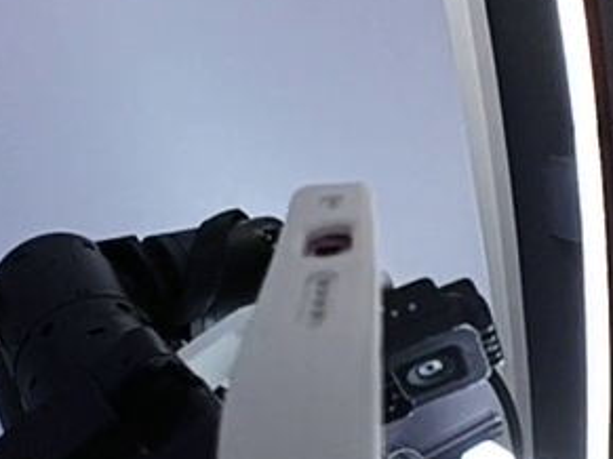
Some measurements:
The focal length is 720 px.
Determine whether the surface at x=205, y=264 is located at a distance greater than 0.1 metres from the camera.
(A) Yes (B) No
A

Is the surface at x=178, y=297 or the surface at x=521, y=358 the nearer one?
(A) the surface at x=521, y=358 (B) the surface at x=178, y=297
B

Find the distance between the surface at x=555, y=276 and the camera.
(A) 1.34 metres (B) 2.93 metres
B

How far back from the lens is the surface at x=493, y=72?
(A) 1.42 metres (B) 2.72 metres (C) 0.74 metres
B

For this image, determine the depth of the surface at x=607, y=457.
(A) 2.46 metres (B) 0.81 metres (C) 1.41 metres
A

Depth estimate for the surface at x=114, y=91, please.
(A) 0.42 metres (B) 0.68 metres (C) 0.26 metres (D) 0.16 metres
B

